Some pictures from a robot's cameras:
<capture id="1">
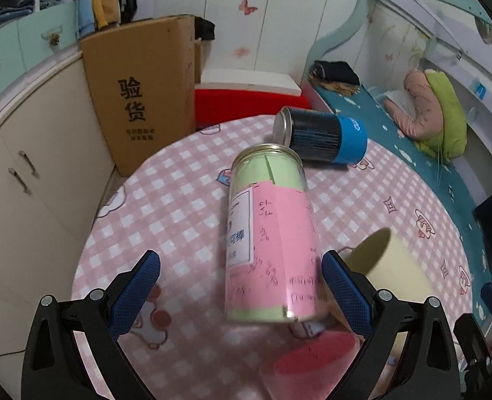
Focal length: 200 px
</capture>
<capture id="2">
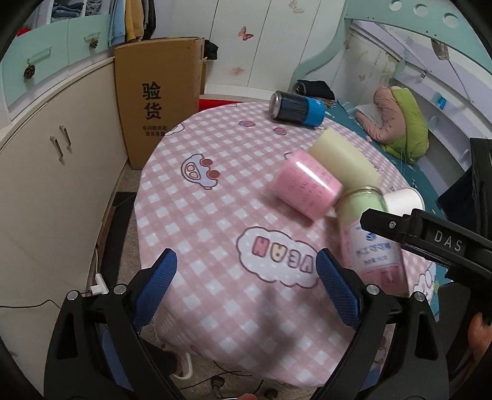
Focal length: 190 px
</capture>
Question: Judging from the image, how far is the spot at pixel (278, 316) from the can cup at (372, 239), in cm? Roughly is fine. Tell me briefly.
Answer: Around 11 cm.

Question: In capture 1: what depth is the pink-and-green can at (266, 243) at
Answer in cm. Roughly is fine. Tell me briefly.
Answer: 12 cm, roughly.

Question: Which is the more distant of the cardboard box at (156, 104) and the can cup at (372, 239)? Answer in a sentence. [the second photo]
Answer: It's the cardboard box.

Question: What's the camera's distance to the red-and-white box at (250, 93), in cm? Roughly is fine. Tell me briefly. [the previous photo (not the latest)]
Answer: 109 cm, roughly.

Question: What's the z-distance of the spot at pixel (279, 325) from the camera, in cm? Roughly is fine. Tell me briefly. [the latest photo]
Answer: 14 cm, roughly.

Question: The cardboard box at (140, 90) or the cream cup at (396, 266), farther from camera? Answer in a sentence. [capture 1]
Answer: I think the cardboard box.

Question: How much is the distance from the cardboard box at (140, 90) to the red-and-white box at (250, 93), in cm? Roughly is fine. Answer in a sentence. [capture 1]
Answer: I get 65 cm.

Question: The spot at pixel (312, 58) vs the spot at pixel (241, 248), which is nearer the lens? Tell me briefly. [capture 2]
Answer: The spot at pixel (241, 248), it seems.

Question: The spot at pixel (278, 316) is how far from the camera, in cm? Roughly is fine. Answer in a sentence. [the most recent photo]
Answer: It's roughly 14 cm from the lens.

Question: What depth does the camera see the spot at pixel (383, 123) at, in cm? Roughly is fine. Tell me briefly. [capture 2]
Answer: Depth: 113 cm.

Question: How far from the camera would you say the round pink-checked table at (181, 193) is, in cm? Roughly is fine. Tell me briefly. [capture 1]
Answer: 20 cm or so.

